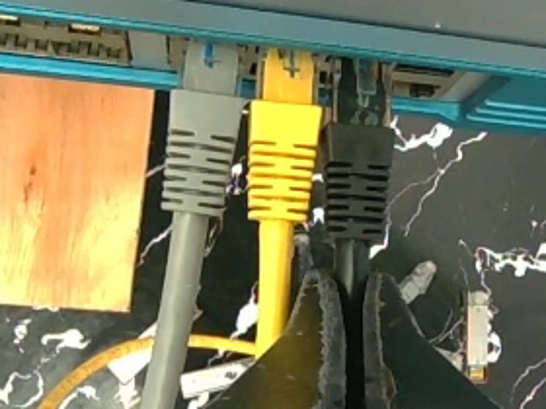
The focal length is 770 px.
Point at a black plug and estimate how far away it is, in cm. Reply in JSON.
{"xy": [357, 185], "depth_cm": 14.5}
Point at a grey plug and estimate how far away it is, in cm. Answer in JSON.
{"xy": [197, 154], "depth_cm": 13.7}
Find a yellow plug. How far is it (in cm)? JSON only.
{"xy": [283, 154], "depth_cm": 14.1}
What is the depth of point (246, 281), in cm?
44.3
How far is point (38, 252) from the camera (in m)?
0.406
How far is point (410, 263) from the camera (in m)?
0.471
